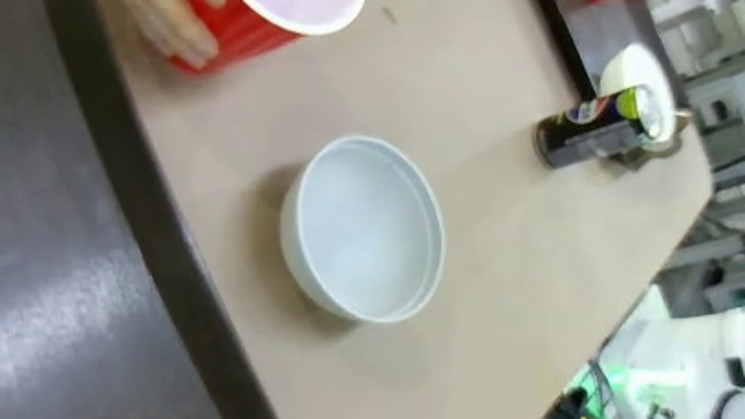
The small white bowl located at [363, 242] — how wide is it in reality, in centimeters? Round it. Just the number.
11
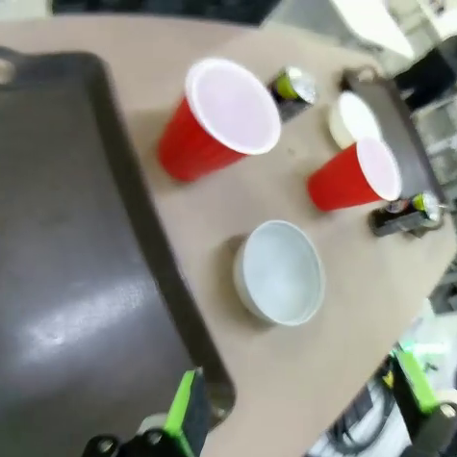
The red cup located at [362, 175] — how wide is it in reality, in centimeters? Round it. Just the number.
8
